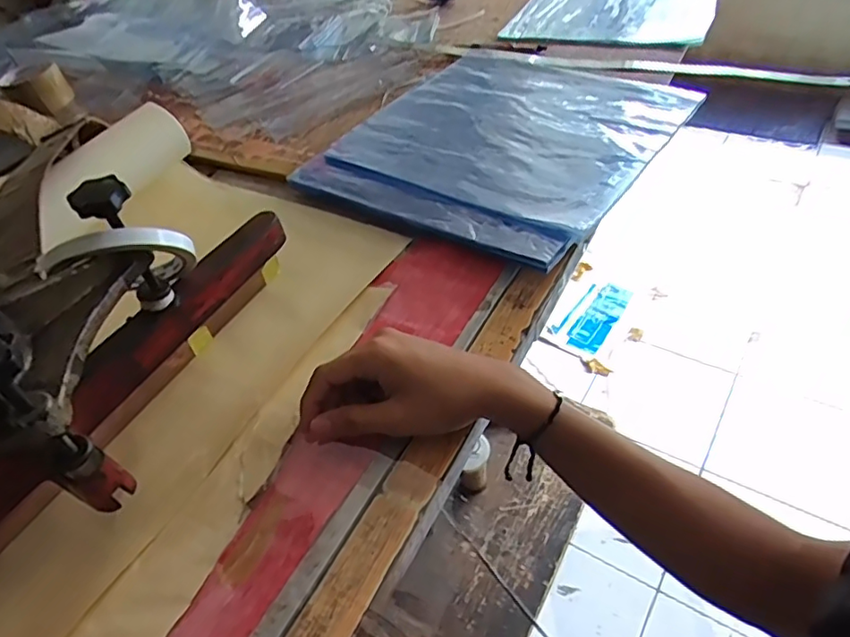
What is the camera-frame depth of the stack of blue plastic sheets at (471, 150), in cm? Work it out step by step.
Edge pixels: (290, 182), (705, 95)
True span across the view ≈ 46.5 cm
Apparent span = √((705 − 290)² + (182 − 95)²) = 424 px
Focal length ≈ 580 px
Distance from the camera = focal length × true span ÷ apparent span = 580 × 46.5 ÷ 424 = 63.6 cm
